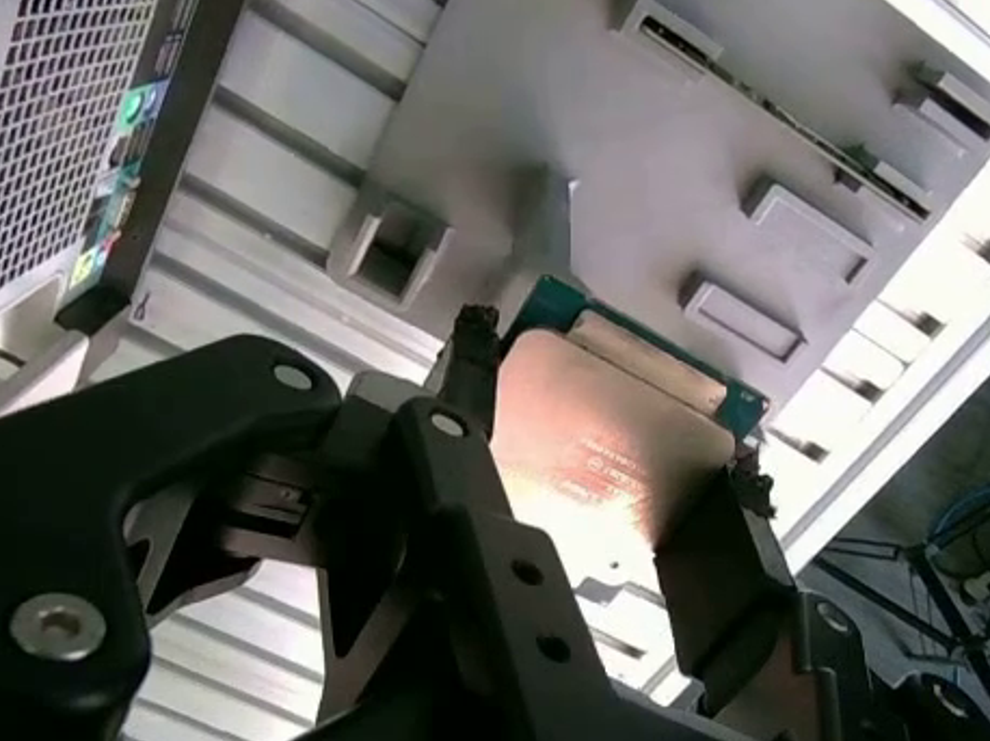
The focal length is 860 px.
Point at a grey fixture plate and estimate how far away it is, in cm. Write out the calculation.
Position in the image: (528, 83)
Endpoints: (401, 107), (934, 219)
Span in the image = √((934 − 401)² + (219 − 107)²) = 545 px
Physical span ≈ 21.8 cm
Distance from the camera = focal length × physical span / span in the image = 860 × 21.8 / 545 = 34.4 cm
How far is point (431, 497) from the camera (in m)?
0.09
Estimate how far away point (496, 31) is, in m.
0.33
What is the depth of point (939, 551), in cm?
146.5
